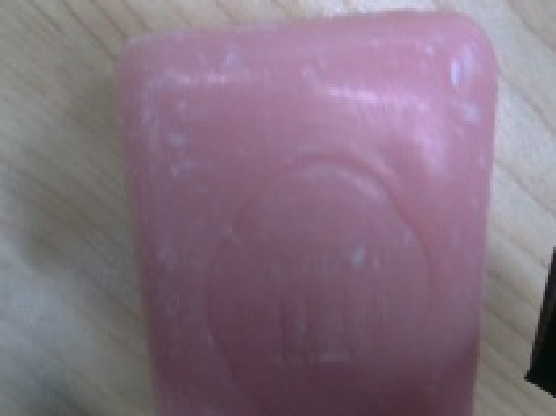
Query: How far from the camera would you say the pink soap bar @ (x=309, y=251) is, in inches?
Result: 3 in
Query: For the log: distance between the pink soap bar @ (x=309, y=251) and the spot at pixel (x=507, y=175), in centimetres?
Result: 5 cm
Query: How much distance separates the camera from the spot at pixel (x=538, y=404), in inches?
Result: 5 in
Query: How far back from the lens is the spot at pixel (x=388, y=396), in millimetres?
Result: 85 mm
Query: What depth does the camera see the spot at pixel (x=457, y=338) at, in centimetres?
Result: 8 cm
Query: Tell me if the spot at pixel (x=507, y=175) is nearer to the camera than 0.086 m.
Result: no
